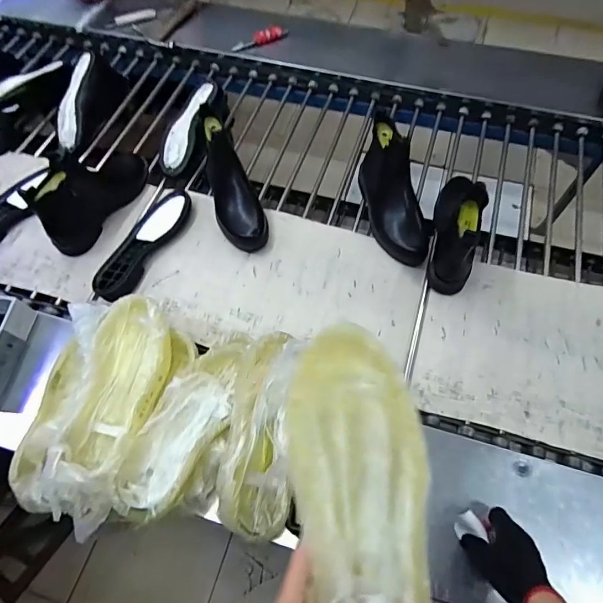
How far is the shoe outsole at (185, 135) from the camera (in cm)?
97.6
